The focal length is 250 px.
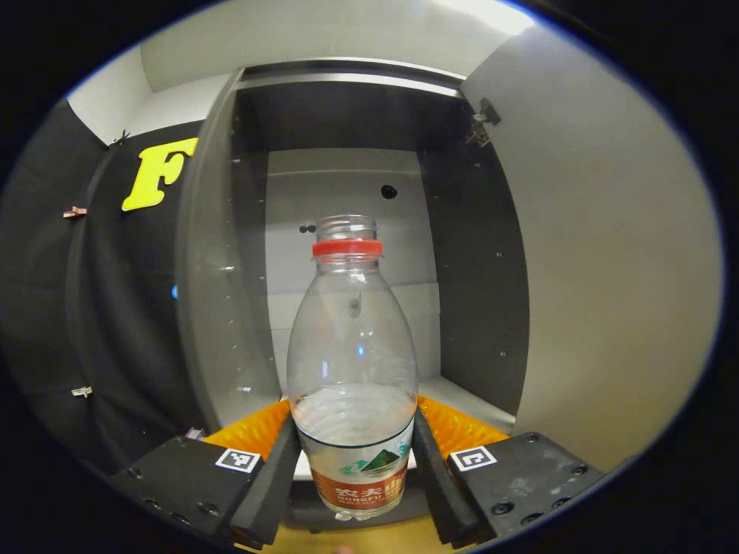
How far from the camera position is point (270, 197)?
469 mm

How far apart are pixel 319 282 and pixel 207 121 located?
261mm

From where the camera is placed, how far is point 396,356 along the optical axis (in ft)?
0.310

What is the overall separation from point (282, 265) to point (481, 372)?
43.1 centimetres

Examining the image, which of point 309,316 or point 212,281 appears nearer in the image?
point 309,316

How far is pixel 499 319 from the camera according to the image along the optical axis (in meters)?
0.323

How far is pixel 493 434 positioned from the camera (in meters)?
0.079

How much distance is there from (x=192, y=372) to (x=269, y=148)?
536mm

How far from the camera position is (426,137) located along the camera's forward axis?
1.535 ft

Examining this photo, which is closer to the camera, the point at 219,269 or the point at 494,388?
the point at 219,269

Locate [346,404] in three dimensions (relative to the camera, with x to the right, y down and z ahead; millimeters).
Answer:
(-8, 57, 85)

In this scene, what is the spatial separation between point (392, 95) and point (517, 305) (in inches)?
16.01

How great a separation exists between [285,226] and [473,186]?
0.366 meters

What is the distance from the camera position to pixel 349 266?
0.330ft

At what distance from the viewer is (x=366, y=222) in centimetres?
10.5

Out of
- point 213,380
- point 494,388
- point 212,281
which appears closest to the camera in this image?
point 213,380

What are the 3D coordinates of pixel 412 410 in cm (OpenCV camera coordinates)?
(2.1, 6.9, 9.6)

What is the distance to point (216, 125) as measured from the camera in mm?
180

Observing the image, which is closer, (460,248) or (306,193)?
(460,248)

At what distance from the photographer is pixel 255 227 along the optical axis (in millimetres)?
390

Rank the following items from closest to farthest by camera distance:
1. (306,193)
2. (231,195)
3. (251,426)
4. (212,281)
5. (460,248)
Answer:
(251,426), (212,281), (231,195), (460,248), (306,193)

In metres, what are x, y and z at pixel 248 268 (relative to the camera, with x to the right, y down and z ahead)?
(-0.180, -0.015, 0.335)

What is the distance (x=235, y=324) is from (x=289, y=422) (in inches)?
7.79
